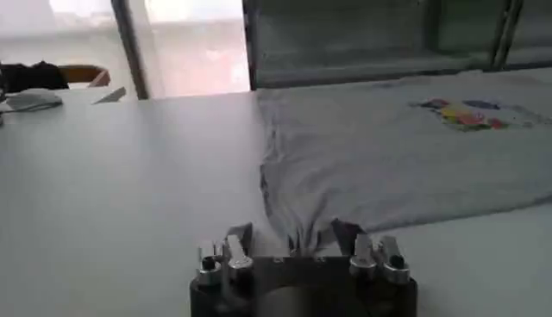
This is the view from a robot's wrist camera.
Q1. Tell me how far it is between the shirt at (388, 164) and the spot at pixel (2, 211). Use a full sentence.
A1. The Euclidean distance from the shirt at (388, 164) to the spot at pixel (2, 211) measures 0.399 meters.

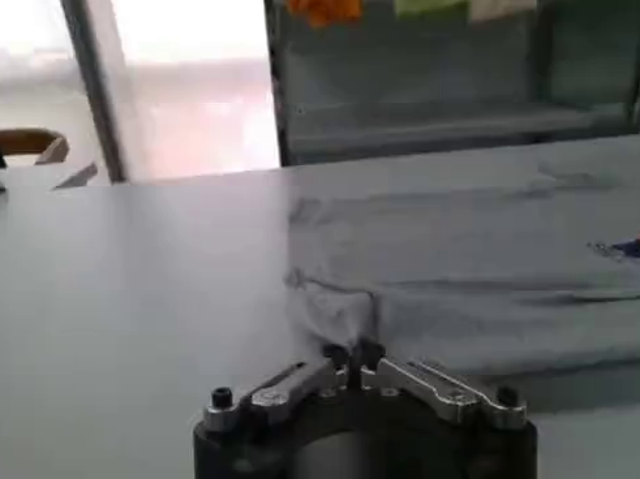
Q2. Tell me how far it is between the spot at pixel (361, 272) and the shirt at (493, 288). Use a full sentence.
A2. The Euclidean distance from the spot at pixel (361, 272) to the shirt at (493, 288) measures 0.101 meters.

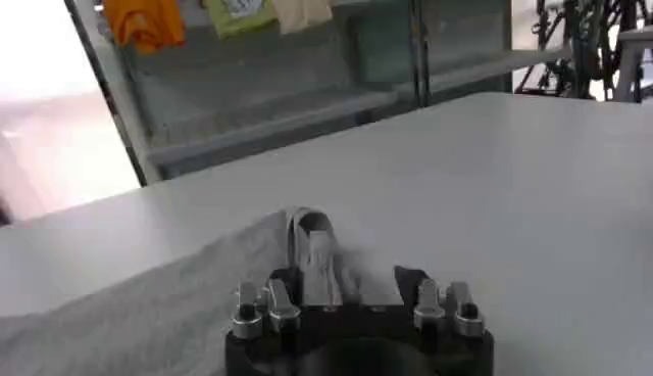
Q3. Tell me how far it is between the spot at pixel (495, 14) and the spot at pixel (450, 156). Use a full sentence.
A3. The Euclidean distance from the spot at pixel (495, 14) to the spot at pixel (450, 156) measures 1.759 meters.

